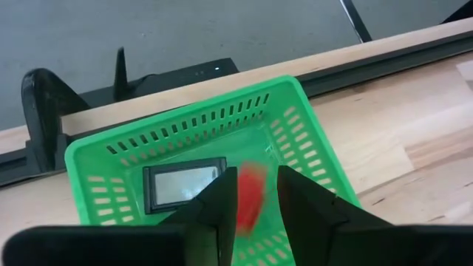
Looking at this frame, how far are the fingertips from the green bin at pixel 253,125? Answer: 4.1 inches
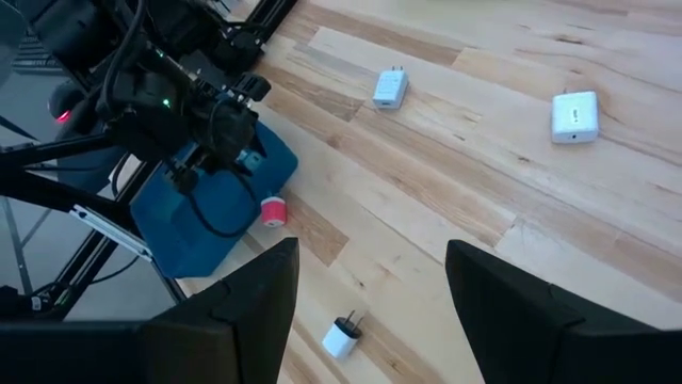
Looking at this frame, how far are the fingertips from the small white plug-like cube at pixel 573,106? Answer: 13.8 inches
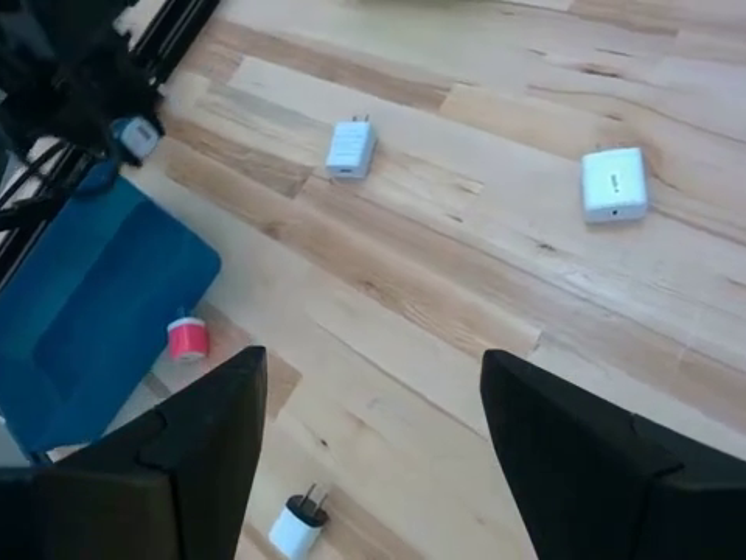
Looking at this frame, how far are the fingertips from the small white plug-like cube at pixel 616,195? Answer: 12.5 inches
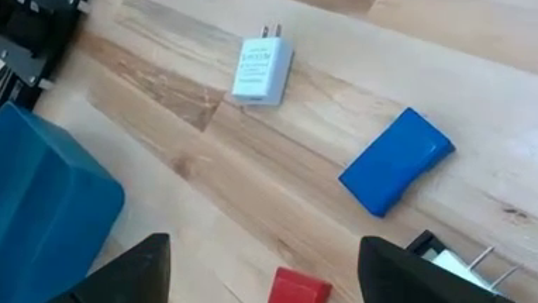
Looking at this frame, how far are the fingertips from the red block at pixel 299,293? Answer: 7.8 inches
